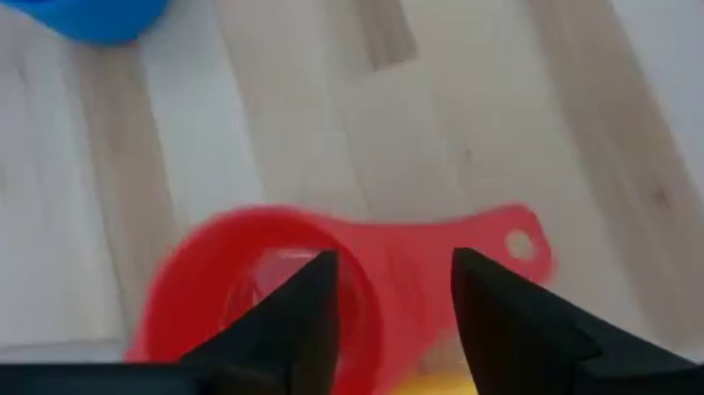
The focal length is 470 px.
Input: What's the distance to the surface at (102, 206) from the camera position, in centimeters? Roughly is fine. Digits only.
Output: 22
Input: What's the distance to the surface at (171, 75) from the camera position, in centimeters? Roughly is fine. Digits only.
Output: 23
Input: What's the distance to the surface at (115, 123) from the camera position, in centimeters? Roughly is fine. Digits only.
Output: 23
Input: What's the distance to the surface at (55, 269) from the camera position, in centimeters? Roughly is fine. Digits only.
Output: 22
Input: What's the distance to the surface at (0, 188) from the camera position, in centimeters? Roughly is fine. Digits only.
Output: 23
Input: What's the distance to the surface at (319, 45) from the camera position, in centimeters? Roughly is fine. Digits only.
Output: 22
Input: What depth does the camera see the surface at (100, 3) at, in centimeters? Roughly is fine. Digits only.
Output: 21
